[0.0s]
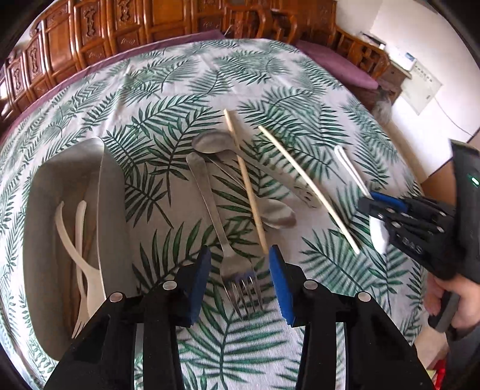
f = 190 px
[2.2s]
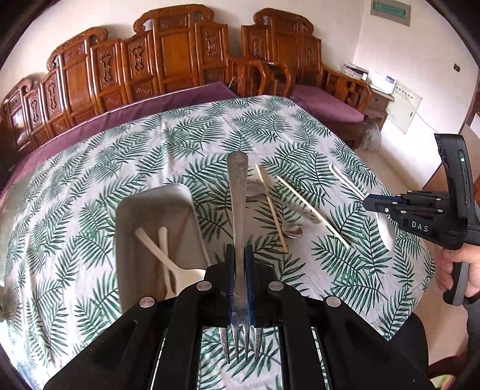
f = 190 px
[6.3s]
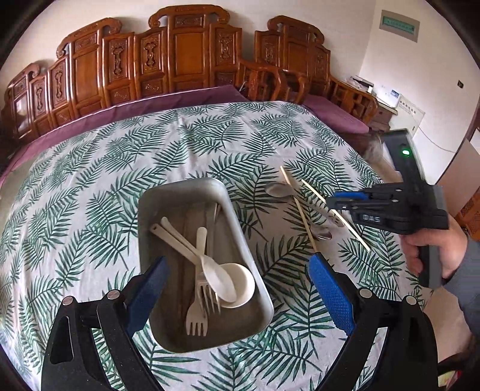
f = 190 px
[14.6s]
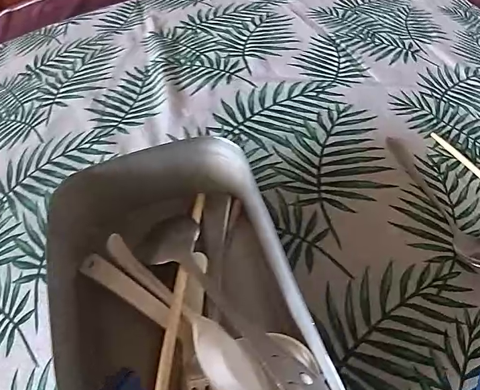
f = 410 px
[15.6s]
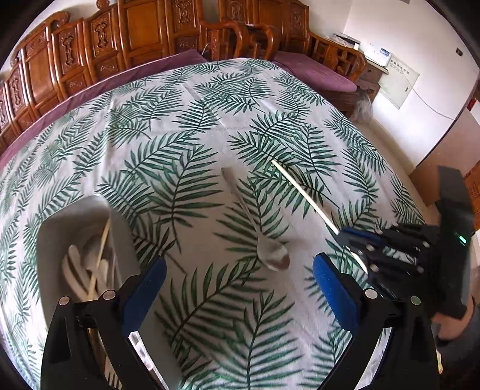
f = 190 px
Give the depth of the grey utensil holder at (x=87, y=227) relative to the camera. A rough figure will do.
17 centimetres
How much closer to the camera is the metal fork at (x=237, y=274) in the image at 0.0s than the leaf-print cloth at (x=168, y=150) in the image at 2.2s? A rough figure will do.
26 centimetres
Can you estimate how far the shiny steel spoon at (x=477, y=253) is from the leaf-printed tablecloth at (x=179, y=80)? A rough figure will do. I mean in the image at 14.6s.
31 centimetres
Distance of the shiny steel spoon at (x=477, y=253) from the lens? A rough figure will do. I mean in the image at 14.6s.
25 centimetres
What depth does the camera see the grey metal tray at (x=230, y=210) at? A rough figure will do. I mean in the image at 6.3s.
24 centimetres
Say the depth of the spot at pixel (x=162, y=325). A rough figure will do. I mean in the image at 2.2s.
6 centimetres
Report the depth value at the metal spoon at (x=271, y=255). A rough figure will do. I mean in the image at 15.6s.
19 centimetres
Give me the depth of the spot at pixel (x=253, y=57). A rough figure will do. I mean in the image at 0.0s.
34 centimetres
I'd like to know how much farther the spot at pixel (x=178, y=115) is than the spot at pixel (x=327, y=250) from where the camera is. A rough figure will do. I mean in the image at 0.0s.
6 centimetres
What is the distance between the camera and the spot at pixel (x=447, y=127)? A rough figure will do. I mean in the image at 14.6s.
34 centimetres
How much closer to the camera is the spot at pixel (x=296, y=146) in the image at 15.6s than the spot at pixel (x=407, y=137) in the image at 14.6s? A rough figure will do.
5 centimetres
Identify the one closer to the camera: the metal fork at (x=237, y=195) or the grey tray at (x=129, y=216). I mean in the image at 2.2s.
the metal fork
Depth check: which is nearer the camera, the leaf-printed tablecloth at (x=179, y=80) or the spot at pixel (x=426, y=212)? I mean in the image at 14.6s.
the spot at pixel (x=426, y=212)
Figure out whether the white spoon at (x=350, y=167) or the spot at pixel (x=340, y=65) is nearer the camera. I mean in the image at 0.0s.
the white spoon at (x=350, y=167)
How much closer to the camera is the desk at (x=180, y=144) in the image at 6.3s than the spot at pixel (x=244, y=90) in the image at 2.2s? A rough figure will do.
47 centimetres
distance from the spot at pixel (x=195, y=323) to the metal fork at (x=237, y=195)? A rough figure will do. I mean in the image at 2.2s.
11 centimetres
